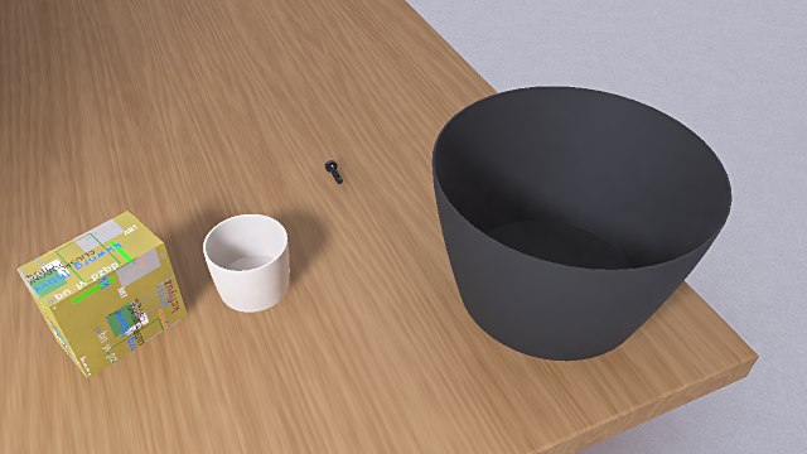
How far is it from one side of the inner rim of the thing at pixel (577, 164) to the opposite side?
19 cm
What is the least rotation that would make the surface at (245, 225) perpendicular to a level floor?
2°
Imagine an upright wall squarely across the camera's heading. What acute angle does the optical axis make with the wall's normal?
43°
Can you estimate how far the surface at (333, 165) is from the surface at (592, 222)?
24 cm
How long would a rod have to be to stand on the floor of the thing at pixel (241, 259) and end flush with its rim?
4 cm
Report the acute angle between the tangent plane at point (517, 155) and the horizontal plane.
78°
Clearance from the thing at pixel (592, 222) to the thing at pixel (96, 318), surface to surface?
18 cm
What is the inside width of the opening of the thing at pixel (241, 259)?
6 cm
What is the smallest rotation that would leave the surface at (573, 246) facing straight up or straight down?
0°
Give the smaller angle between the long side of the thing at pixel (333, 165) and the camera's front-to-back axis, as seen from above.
24°
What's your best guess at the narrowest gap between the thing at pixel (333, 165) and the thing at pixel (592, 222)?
13 cm
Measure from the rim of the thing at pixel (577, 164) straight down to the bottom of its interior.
12 cm
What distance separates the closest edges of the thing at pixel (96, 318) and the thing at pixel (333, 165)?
18 cm
